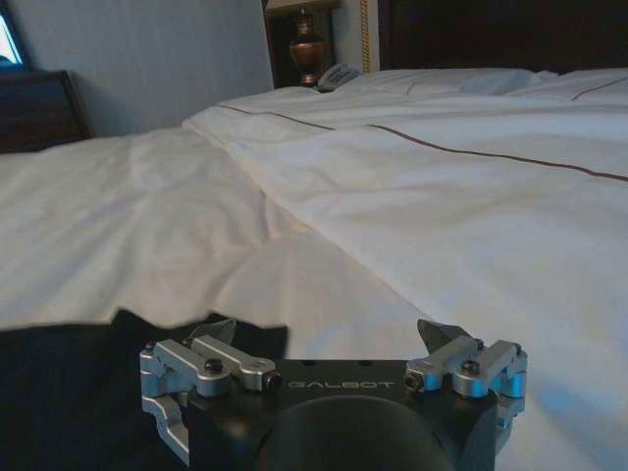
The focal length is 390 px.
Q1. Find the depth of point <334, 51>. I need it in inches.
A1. 96in

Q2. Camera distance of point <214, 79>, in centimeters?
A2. 330cm

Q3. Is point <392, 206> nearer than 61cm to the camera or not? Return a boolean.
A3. True

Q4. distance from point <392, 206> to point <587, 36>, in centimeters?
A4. 114cm

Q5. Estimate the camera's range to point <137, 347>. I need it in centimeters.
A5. 32cm

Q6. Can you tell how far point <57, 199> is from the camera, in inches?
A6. 29in

